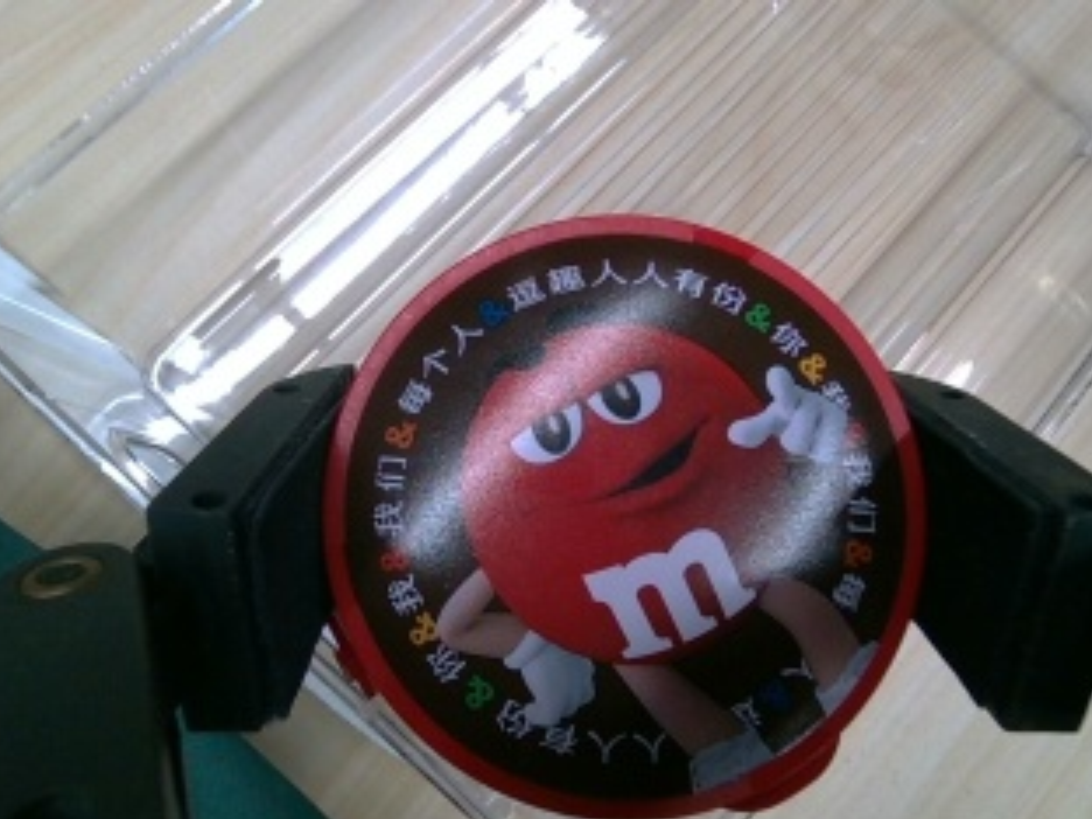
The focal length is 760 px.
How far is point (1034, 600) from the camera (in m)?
0.073
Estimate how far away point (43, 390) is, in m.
0.195
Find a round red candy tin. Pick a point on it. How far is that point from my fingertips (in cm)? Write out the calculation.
Where the fingertips would meet: pixel (628, 433), depth ≈ 11.2 cm
Round red candy tin: pixel (624, 467), depth ≈ 8.4 cm
Forward = object depth - fingertip depth = 8.4 - 11.2 = -2.8 cm
Right of the fingertips ≈ -0.3 cm
Down from the fingertips ≈ 0.3 cm
Straight-line distance = √(forward² + right² + down²) = √((-2.8)² + (-0.3)² + 0.3²) = 2.8 cm
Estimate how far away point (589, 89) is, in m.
0.223
